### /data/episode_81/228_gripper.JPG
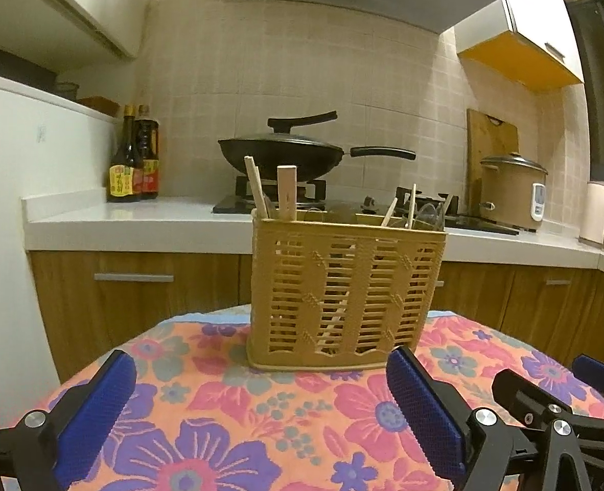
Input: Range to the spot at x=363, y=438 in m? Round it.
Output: 0.21 meters
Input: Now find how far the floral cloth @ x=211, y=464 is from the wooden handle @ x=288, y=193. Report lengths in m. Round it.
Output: 0.20 meters
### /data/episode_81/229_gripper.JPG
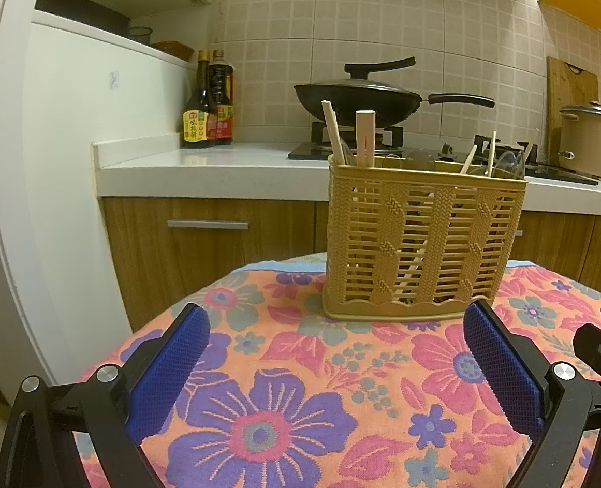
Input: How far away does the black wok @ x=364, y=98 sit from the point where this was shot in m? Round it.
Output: 0.60 meters
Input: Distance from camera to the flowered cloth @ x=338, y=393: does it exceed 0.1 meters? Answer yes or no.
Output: yes
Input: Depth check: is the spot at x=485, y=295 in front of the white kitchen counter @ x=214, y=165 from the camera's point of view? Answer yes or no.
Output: yes
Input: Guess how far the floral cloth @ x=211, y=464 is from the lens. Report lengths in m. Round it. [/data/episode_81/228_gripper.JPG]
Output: 0.17 meters
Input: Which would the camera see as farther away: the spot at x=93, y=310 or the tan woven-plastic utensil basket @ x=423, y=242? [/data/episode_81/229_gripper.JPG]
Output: the spot at x=93, y=310
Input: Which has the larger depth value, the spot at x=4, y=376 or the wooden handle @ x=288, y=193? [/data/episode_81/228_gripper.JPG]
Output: the spot at x=4, y=376
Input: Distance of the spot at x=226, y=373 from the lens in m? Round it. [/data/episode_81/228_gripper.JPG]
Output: 0.27 meters
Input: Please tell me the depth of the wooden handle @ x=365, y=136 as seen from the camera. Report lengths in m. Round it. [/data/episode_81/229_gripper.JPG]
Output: 0.22 meters
